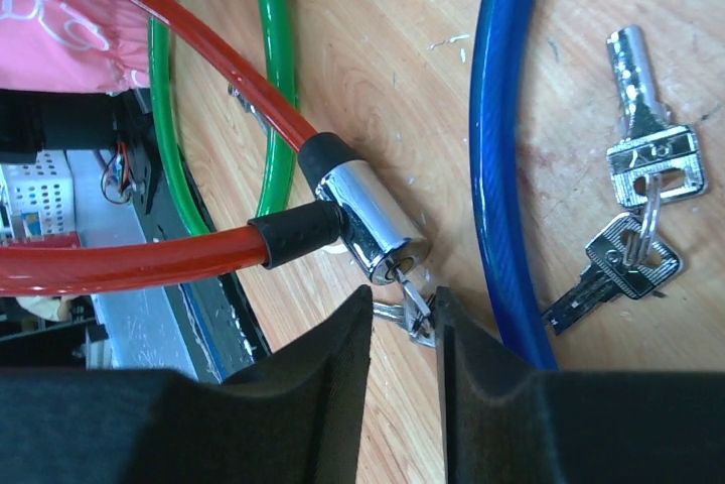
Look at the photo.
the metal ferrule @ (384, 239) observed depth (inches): 5.4
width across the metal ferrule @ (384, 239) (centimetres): 2.2
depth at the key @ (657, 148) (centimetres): 9.5
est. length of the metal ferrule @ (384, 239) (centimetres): 4.3
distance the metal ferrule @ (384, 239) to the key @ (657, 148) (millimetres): 80
